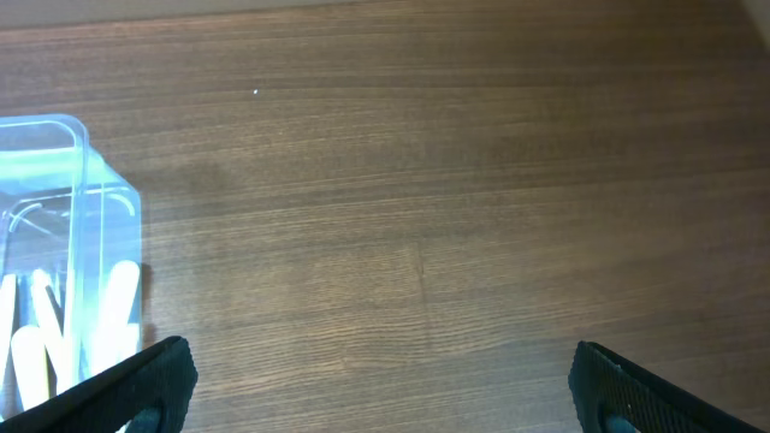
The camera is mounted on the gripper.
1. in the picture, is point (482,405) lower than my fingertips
yes
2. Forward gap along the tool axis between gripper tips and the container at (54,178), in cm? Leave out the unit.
23.1
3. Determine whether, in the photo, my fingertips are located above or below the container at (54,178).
below
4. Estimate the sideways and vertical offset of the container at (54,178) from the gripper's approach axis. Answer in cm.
27.4 to the left and 3.5 down
